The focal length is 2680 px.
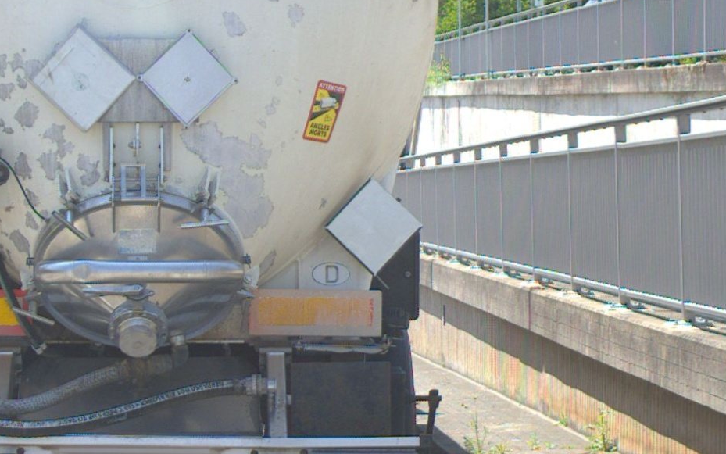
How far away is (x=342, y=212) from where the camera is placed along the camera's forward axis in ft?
36.2

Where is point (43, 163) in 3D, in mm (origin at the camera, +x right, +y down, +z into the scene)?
(-1260, -248, 10534)

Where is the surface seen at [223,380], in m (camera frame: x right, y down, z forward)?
(-0.58, 0.64, 11.19)

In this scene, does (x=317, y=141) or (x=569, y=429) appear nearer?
(x=317, y=141)

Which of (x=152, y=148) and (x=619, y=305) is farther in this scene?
(x=619, y=305)

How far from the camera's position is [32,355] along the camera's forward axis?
11.0 metres

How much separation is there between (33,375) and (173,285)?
1.18 meters

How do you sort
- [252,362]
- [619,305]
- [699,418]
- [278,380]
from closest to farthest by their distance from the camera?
[278,380] → [252,362] → [699,418] → [619,305]

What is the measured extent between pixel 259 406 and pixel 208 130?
1.22 meters

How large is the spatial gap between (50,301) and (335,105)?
1.40 meters

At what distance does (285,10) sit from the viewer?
10536mm

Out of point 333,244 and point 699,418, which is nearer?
point 333,244

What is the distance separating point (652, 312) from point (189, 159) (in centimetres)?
821

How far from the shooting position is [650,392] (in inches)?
695

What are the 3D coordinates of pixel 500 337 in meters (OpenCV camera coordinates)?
(1.42, 1.14, 27.73)

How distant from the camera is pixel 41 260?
1077 cm

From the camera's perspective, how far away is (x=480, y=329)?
30141mm

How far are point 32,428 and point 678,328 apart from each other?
6.10 m

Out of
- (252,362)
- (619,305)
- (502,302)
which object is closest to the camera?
(252,362)

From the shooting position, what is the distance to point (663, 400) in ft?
56.2

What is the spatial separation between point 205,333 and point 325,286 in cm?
69

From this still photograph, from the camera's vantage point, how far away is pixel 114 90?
34.0 feet

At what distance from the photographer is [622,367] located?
62.4ft
